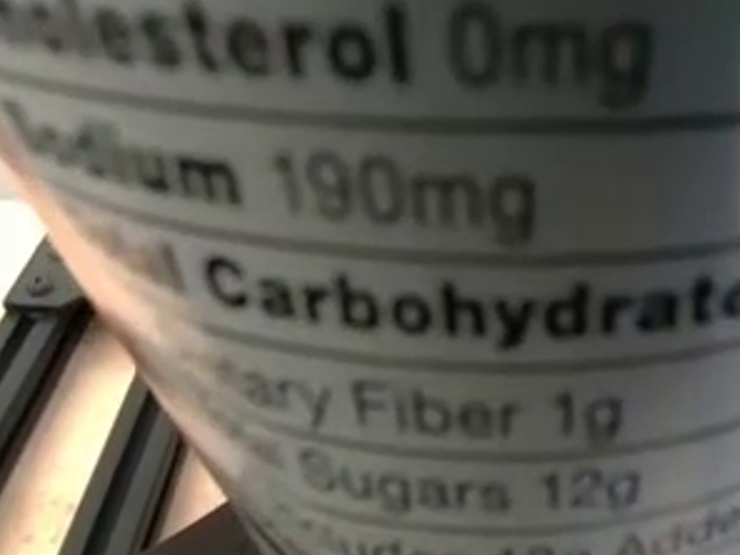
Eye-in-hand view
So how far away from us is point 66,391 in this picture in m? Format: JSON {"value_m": 0.321}
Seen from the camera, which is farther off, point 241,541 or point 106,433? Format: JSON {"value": "point 106,433"}
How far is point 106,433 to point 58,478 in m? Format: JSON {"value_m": 0.021}
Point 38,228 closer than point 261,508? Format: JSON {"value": false}
